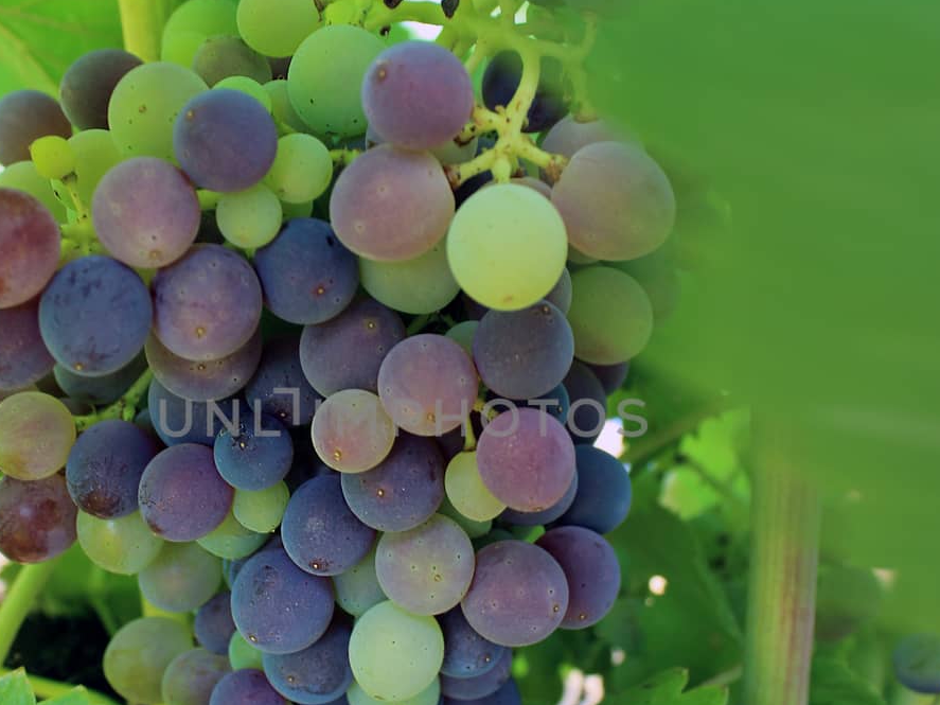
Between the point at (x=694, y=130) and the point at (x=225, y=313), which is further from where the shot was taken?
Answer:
point at (x=225, y=313)
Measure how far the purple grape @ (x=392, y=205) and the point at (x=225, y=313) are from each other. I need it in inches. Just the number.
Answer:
1.0
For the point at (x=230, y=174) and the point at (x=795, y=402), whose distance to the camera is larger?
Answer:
point at (x=230, y=174)
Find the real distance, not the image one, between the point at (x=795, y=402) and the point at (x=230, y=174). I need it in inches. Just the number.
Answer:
3.7
